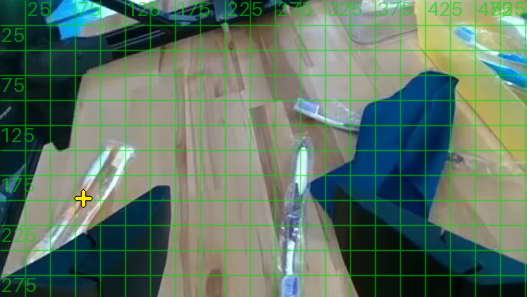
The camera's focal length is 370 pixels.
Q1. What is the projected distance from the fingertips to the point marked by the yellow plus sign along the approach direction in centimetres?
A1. 31.3

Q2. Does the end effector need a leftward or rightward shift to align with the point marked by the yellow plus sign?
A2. left

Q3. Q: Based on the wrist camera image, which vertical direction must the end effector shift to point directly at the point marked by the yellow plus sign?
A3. down

